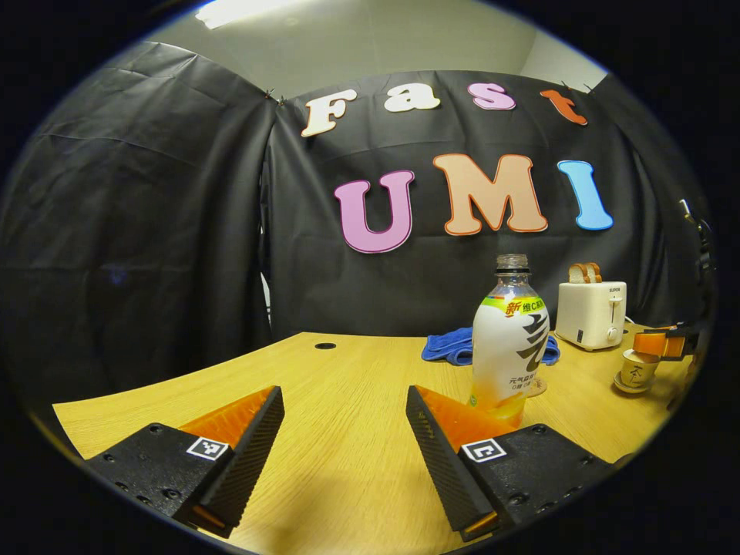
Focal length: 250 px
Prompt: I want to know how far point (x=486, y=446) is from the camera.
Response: About 0.063 m from the camera.

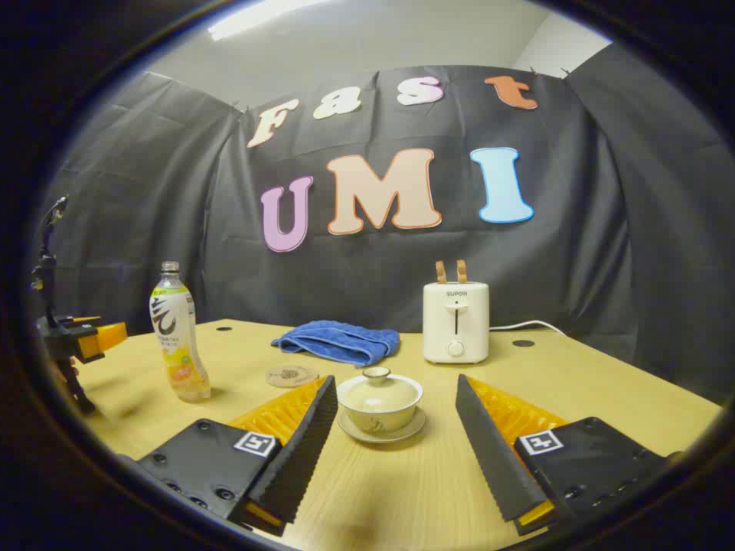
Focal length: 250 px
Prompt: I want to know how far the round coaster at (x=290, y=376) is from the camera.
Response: About 0.402 m from the camera.

